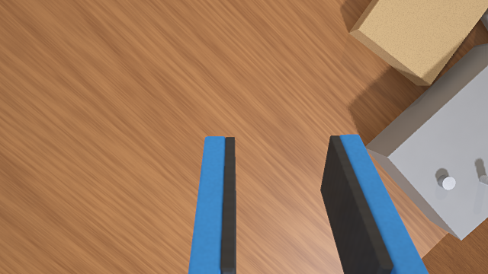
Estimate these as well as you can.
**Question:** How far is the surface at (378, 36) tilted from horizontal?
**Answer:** 0 deg

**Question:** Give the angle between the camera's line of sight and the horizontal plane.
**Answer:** 81 deg

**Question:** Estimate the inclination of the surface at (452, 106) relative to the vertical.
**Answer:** 90 deg

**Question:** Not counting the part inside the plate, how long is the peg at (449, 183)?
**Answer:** 8mm

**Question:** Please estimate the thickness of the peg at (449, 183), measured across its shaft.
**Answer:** 14mm

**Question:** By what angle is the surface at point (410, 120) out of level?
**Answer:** 90 deg

